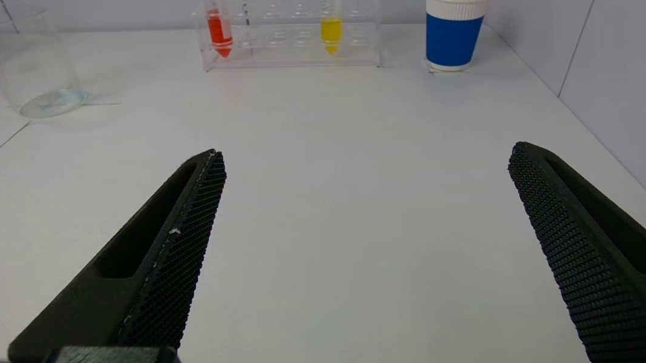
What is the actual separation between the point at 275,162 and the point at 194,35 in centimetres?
39.0

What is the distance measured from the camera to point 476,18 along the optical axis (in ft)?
1.47

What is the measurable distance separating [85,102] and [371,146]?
0.35 metres

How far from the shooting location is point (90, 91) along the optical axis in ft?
1.62

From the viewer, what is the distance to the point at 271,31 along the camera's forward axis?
631mm

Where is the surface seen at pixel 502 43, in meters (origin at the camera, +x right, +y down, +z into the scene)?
(0.265, -0.204, 0.564)

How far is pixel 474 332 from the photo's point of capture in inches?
8.80

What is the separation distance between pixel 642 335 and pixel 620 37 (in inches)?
14.67

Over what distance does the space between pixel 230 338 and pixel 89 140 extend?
0.28 meters

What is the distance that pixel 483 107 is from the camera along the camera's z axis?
42.3 centimetres

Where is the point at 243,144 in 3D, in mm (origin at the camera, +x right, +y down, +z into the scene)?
(-77, -36, 385)

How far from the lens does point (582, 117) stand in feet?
1.28

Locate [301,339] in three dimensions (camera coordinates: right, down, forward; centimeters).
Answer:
(-1.2, 9.0, 22.6)

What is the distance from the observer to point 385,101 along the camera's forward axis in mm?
442

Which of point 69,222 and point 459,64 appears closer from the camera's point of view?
point 69,222

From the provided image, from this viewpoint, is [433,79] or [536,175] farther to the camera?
[433,79]

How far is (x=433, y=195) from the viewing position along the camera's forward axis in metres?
0.32

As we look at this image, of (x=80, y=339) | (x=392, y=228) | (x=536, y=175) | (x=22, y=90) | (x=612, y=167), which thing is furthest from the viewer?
(x=22, y=90)

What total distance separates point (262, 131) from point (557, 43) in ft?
1.14

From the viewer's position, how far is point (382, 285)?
0.827 ft

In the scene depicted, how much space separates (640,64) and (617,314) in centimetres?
34.1

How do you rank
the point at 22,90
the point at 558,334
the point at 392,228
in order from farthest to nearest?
the point at 22,90 → the point at 392,228 → the point at 558,334
